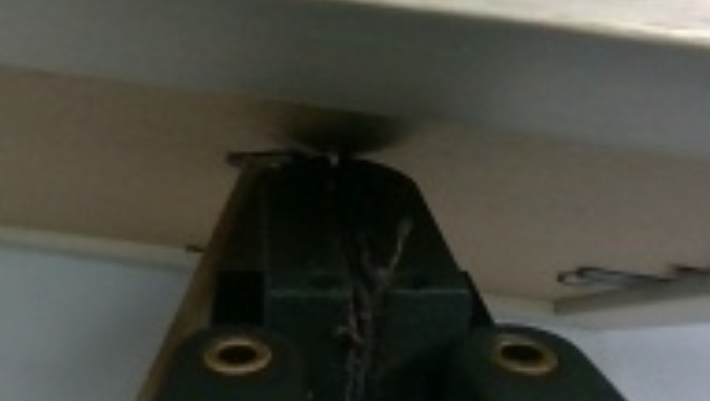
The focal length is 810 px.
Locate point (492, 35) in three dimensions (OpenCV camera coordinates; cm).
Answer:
(1.2, -1.4, 7.2)

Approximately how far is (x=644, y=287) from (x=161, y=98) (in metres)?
0.151

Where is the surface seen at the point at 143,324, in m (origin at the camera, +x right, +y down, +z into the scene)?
(-0.062, 0.036, 0.228)

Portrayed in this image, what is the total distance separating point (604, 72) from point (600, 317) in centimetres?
17.0

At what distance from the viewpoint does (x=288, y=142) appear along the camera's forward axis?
115mm

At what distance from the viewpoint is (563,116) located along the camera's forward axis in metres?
0.070

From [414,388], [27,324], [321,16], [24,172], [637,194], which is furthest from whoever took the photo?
[27,324]

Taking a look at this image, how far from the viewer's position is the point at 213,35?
62 mm

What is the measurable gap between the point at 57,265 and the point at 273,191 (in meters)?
0.157

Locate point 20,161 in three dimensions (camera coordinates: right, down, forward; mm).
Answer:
(-69, -8, 160)

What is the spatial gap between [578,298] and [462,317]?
165 mm

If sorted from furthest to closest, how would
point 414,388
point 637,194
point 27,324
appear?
point 27,324 → point 637,194 → point 414,388

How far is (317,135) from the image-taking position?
0.107 meters

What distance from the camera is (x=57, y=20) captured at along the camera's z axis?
0.061 metres

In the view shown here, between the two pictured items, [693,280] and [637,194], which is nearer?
[637,194]

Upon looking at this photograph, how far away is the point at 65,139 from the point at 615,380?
17.8 centimetres

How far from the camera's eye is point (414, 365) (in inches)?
3.22

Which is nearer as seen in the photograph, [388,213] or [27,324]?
[388,213]

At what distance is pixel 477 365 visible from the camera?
0.245 feet

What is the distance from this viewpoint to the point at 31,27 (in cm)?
6.2

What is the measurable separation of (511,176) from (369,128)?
3.1 cm

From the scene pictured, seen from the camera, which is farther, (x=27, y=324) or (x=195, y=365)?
(x=27, y=324)

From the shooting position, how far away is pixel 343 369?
0.081 metres
